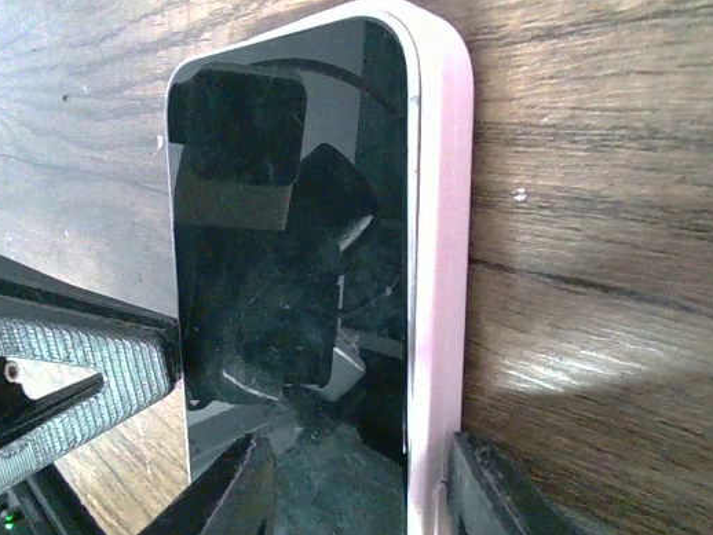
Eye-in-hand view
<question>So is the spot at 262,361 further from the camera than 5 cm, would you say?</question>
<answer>yes</answer>
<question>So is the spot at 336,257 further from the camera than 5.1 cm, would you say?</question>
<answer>yes</answer>
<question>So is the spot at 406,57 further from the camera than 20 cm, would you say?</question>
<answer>no</answer>
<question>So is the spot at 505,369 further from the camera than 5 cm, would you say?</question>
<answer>yes</answer>
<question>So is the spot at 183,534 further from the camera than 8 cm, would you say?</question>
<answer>no</answer>
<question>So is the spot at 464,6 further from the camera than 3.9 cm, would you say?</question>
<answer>yes</answer>
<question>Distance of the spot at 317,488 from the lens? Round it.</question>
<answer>Roughly 11 cm from the viewpoint.</answer>
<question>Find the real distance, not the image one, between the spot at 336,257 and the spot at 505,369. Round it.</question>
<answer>That's roughly 4 cm.</answer>
